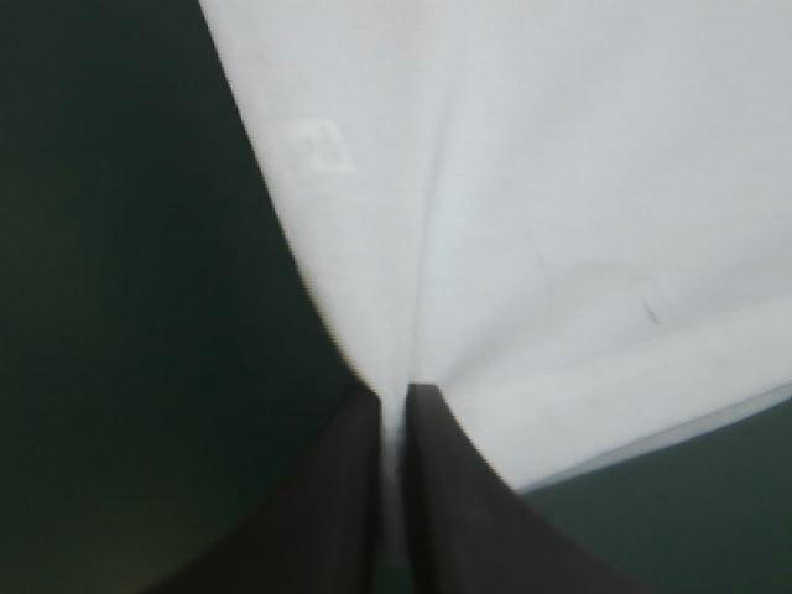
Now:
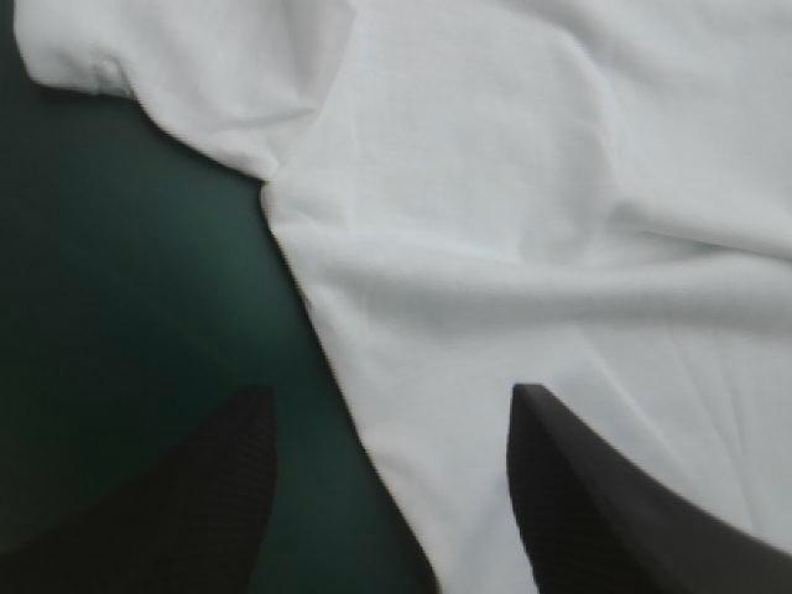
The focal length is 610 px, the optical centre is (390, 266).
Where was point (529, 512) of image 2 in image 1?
on the gripper
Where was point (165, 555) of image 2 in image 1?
on the gripper
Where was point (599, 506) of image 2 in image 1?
on the gripper
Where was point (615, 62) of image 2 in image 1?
out of view
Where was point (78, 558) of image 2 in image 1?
on the gripper
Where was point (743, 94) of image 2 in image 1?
out of view
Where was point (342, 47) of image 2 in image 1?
out of view
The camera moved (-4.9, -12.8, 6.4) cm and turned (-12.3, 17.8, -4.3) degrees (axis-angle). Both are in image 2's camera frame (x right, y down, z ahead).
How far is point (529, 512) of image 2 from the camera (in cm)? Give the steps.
Match in image 1: it moves with the camera, so can't triangulate
Estimated depth ≈ 10.6 cm
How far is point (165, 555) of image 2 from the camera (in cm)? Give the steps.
Match in image 1: it moves with the camera, so can't triangulate
Estimated depth ≈ 6.6 cm
